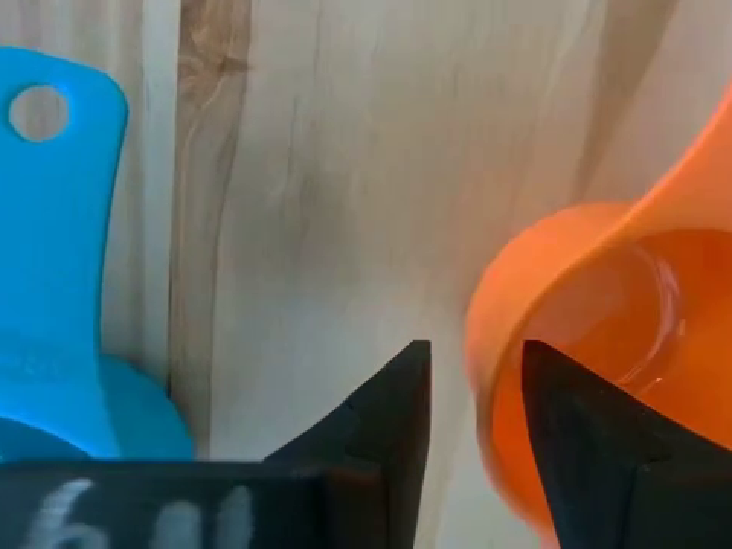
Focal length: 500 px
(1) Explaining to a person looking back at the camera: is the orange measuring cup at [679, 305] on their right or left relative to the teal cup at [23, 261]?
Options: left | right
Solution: left
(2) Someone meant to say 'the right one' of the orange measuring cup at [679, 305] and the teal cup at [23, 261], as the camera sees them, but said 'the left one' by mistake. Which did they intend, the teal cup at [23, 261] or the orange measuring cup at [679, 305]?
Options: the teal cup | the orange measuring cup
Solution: the orange measuring cup
